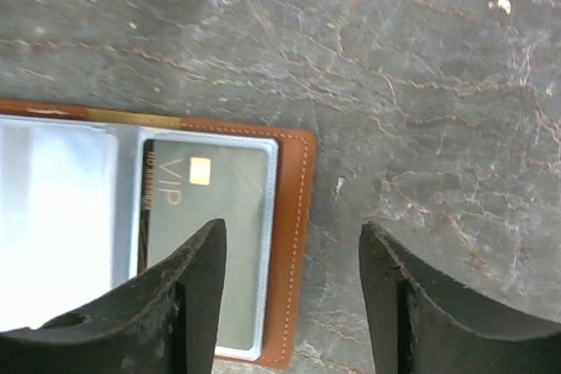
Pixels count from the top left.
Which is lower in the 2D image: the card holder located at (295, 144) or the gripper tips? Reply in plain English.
The gripper tips are lower in the 2D image.
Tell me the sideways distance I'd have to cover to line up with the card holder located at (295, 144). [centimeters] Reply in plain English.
The lateral move that lines the hand up with the card holder located at (295, 144) is 0.2 cm right.
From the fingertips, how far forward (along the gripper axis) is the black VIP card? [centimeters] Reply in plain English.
Looking down the gripper's axis, the fingertips are behind the black VIP card by 4.5 cm.
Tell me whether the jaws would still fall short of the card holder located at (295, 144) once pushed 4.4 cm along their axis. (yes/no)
yes
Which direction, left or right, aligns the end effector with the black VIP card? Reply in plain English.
Relative to the end effector, the black VIP card falls on the left.
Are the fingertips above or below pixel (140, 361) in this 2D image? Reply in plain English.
The fingertips appear above pixel (140, 361) in the 2D image.
